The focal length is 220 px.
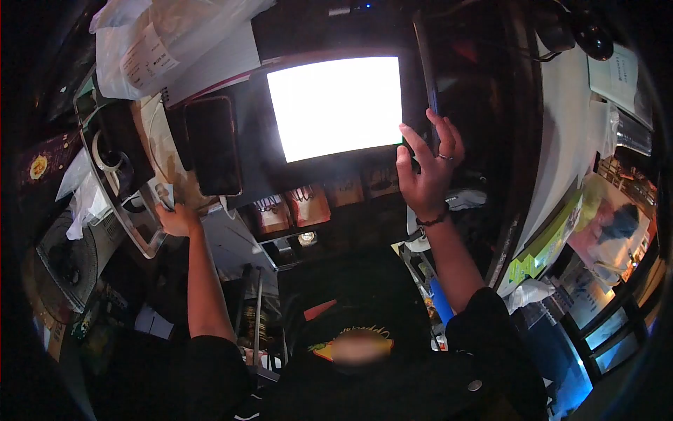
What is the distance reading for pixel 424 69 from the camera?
224 millimetres

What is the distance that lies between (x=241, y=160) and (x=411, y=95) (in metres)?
0.249

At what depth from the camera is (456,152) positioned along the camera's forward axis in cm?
24.3

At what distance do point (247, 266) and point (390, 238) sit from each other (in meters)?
1.234

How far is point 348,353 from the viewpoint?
0.713 feet

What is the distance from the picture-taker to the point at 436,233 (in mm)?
306

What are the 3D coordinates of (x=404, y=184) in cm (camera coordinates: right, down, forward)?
(8.0, -3.4, 27.7)

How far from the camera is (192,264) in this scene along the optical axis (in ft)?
1.046

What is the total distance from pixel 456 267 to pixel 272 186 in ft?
1.019

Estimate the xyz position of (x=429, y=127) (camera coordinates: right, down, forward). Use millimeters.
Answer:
(120, -116, 273)

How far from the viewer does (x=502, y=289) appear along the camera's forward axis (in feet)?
1.258

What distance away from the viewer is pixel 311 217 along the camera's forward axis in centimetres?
40.9

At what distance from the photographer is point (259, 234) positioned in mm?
420

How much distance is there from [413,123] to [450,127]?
0.178ft

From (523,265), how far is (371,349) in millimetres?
328

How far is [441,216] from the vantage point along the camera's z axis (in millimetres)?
298

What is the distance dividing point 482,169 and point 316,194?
48.4cm

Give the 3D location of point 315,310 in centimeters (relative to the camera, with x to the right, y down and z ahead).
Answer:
(-5.6, 19.2, 37.6)
